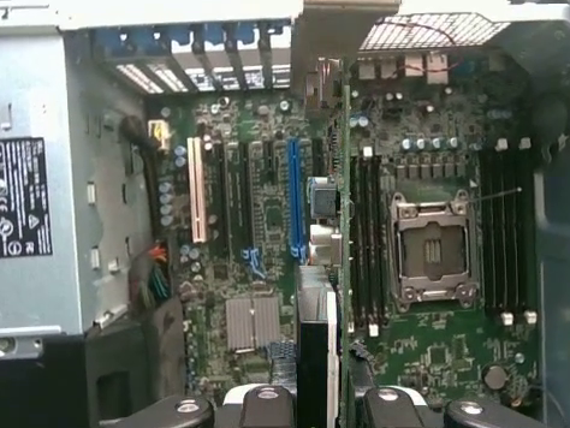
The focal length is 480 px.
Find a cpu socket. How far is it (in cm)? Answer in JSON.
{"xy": [433, 247], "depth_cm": 40.7}
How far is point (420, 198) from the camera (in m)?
0.407
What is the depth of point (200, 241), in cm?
38.8
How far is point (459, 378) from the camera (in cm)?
41.3
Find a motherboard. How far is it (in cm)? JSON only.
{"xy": [438, 152], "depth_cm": 40.5}
